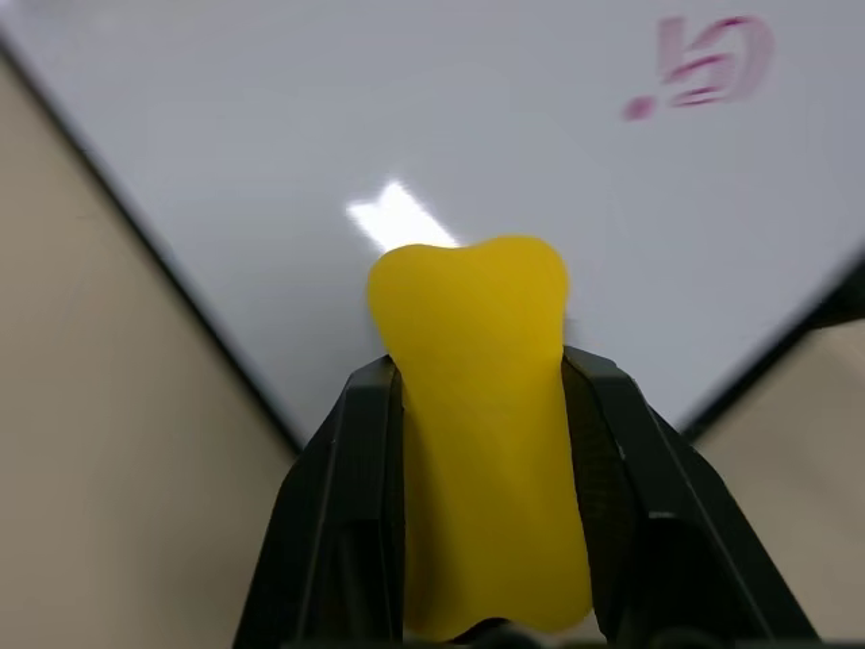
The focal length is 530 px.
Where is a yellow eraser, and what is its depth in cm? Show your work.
Pixel: (469, 318)
Opposite edges: (464, 248), (494, 617)
Size in the image = √((494 - 464)² + (617 - 248)²) = 370 px
Physical size ≈ 6.2 cm
Distance from the camera = focal length · physical size / size in the image = 530 · 6.2 / 370 = 8.9 cm
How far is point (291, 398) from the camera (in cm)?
11.5
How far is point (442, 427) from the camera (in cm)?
9.0
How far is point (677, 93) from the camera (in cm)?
12.4
